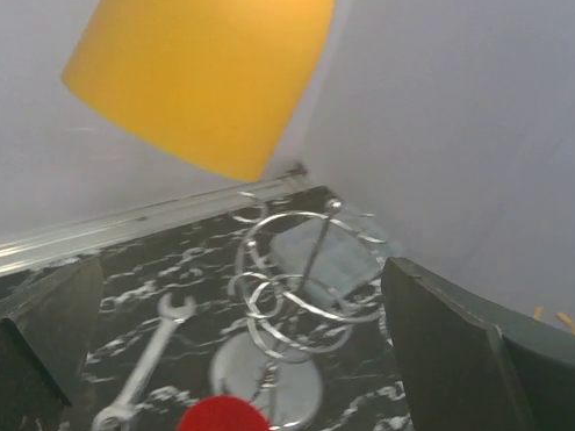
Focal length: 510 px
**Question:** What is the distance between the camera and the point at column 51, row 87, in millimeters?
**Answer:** 628 millimeters

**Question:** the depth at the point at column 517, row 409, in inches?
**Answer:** 3.1 inches

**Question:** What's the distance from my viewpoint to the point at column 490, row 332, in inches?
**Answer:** 3.5 inches

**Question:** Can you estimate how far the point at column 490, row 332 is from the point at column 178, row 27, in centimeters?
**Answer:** 11.7 centimeters

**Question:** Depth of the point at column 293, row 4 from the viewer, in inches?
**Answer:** 6.0 inches

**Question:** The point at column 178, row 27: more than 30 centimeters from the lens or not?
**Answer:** no

